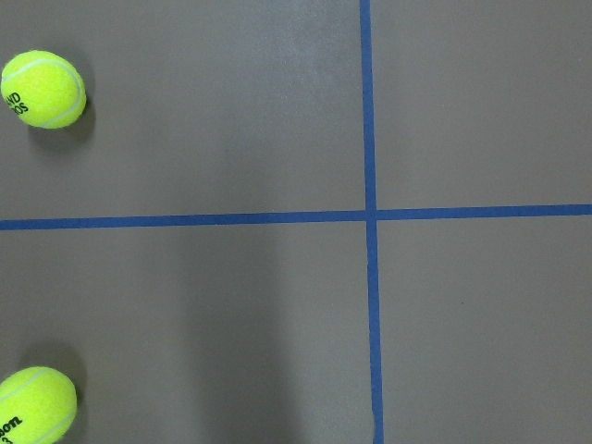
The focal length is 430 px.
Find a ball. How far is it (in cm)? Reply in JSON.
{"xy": [42, 87], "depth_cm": 36.4}
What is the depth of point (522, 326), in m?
0.395
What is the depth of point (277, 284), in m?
0.406
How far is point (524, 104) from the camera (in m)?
0.406
